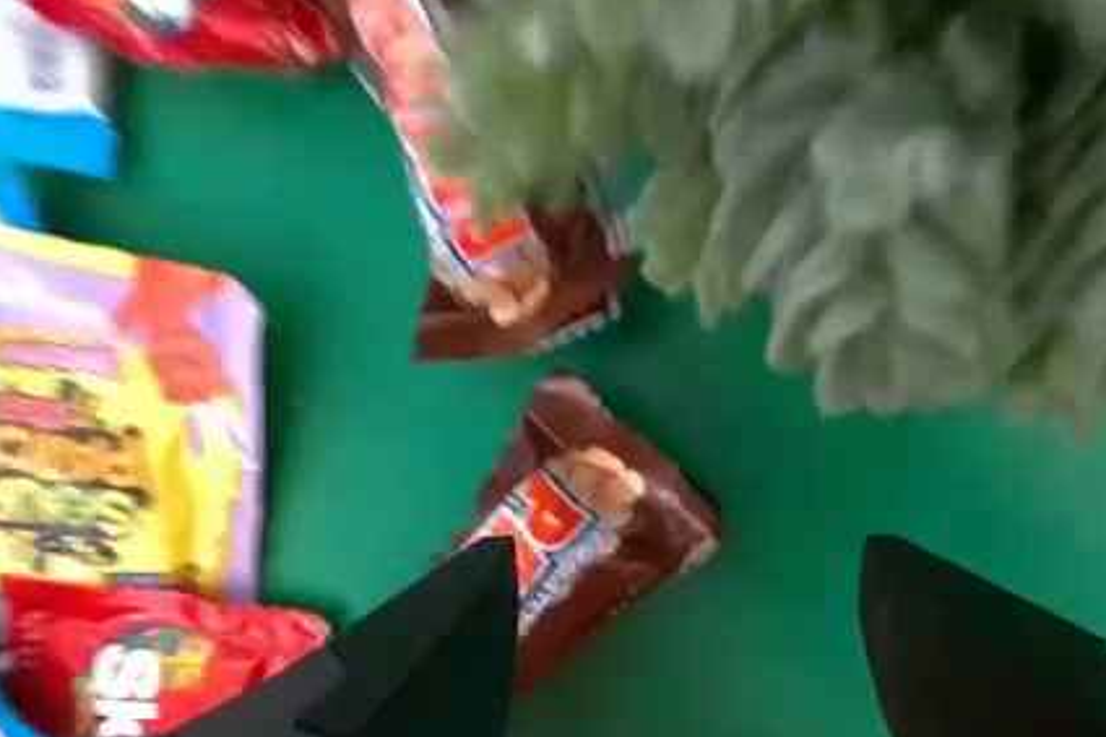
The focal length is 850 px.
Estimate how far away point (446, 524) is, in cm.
17.1
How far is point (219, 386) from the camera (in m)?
0.169
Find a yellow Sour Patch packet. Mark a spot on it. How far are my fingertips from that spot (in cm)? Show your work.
Where the fingertips would meet: pixel (693, 583), depth ≈ 10.9 cm
Yellow Sour Patch packet: pixel (87, 402), depth ≈ 17.1 cm
Forward = object depth - fingertip depth = 17.1 - 10.9 = 6.2 cm
Right of the fingertips ≈ -11.7 cm
Down from the fingertips ≈ -2.6 cm
Distance = √(forward² + right² + down²) = √(6.2² + (-11.7)² + (-2.6)²) = 13.5 cm
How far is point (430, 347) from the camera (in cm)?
15.3
